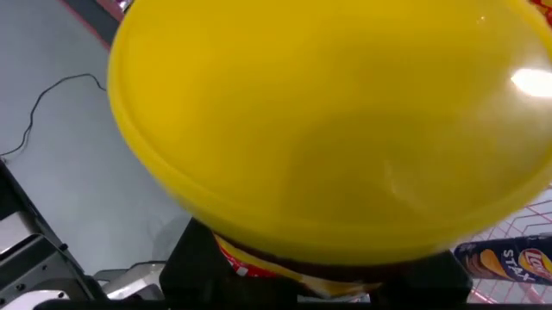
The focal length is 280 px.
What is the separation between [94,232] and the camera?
47.66 inches

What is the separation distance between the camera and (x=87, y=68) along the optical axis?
154.5 centimetres

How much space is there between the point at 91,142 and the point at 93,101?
9.51 inches

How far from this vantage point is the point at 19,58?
56.34 inches

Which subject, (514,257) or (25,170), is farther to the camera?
(25,170)

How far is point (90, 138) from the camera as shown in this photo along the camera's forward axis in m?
1.391

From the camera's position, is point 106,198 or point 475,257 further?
point 106,198

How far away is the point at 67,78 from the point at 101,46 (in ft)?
0.923

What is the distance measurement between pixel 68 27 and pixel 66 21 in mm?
46

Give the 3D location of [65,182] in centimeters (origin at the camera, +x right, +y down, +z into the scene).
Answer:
(-95.5, 11.9, 128.2)

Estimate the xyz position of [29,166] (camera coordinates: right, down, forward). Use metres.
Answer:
(-1.104, 0.047, 1.265)

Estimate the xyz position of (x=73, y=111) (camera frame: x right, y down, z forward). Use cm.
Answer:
(-102.2, -22.4, 142.3)

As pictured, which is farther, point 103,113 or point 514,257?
point 103,113

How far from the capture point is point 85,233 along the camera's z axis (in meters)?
1.203

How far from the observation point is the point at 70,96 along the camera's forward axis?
1451mm

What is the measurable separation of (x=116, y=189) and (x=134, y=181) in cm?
8.2

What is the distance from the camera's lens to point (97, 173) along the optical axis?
1328 millimetres

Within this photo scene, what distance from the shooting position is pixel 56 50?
1.528m

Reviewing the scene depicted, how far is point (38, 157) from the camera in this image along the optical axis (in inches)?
50.86

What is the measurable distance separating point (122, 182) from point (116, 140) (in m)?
0.227

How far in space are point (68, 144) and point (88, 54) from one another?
0.563 m
